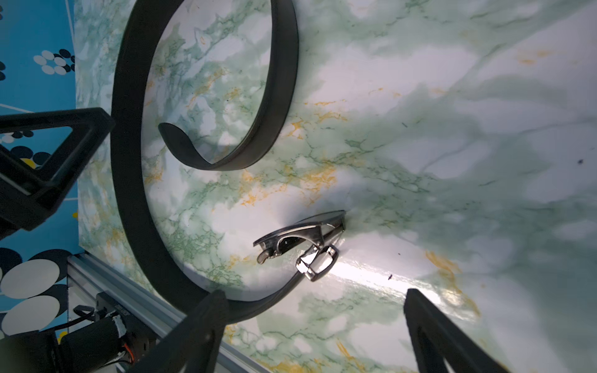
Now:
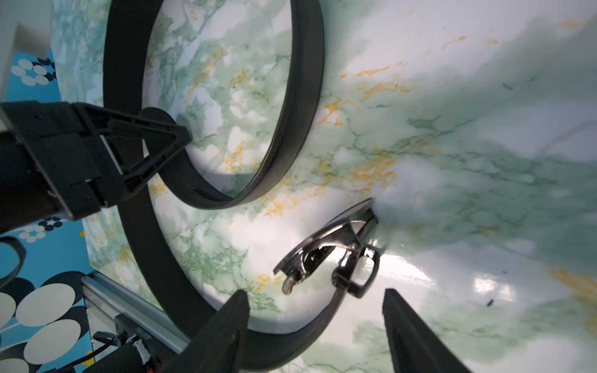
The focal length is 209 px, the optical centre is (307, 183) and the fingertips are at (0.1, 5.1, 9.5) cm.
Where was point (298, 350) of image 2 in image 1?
[252, 313]
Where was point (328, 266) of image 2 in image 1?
[293, 252]
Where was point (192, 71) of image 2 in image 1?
[196, 83]
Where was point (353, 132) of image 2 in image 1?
[309, 145]
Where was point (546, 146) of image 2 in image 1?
[425, 167]
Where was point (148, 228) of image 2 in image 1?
[140, 211]
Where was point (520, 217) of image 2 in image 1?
[409, 214]
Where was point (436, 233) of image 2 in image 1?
[359, 224]
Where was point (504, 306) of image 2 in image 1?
[398, 279]
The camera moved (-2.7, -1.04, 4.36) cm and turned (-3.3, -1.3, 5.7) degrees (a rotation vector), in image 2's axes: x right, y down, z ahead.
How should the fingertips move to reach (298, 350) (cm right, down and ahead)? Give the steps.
Same point in image 1: (252, 313)
Lens distortion: small
Corrected for the turn = (252, 313) rotated by (3.3, 1.3, -5.7) degrees = (271, 301)
Parallax in y = 301 − 350 = -49 px
Pixels from centre = 301 − 183 = 118 px
Depth = (focal length × move down − pixels from centre × move ahead) / parallax = (209 × (-1.04) − 118 × 4.36) / (-49) = (-217.36 − 514.48) / (-49) = -731.84 / (-49) = 14.9 cm
Right of the camera ≈ -0.7 cm
Down from the camera ≈ 11.2 cm
From the fingertips = (right, down, depth) − fingertips = (-0.7, 11.2, 14.9) − (0.1, 5.1, 9.5) = (-0.8, 6.1, 5.4) cm
Is that point where the fingertips would close? no
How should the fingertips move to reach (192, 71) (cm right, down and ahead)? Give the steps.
Same point in image 1: (196, 83)
Lens distortion: small, but non-square pixels can throw off triangulation
Depth ≈ 20.2 cm
Right of the camera ≈ -11.2 cm
Down from the camera ≈ -10.1 cm
From the fingertips = (right, down, depth) − fingertips = (-11.2, -10.1, 20.2) − (0.1, 5.1, 9.5) = (-11.3, -15.2, 10.7) cm
Is that point where the fingertips would close? no
